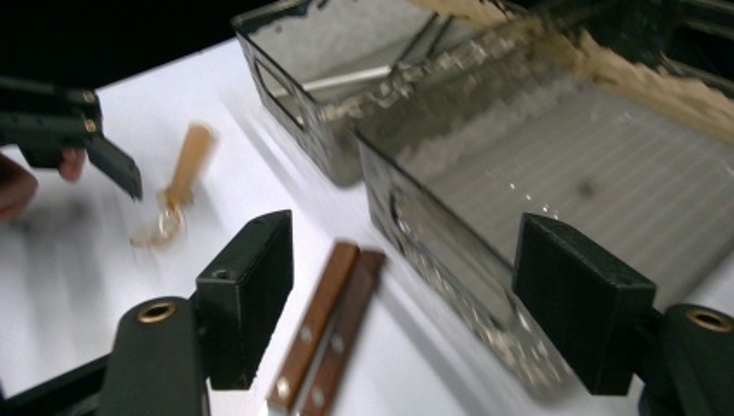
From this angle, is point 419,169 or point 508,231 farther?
point 419,169

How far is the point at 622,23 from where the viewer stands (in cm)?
29.2

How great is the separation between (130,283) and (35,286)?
0.225 feet

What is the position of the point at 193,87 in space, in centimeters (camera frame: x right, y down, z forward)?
(-18.3, -12.7, 39.5)

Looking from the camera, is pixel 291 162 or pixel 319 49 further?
pixel 319 49

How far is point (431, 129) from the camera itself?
0.267 metres

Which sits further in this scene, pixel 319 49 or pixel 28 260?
pixel 319 49

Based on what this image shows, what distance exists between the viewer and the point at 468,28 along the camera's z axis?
41.0 centimetres

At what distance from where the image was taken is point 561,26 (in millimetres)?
277

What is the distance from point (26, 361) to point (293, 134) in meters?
0.224

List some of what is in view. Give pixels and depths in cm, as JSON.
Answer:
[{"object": "wooden handles", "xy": [341, 342], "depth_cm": 19.3}]

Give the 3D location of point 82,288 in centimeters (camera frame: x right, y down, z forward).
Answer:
(-18.8, 5.3, 24.7)

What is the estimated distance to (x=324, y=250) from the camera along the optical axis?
0.802 feet

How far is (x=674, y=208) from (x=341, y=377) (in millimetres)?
227

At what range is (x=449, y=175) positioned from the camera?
0.275 m

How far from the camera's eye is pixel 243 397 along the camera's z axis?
0.629 feet

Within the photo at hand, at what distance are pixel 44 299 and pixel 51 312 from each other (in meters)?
0.015

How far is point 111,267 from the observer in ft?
0.837
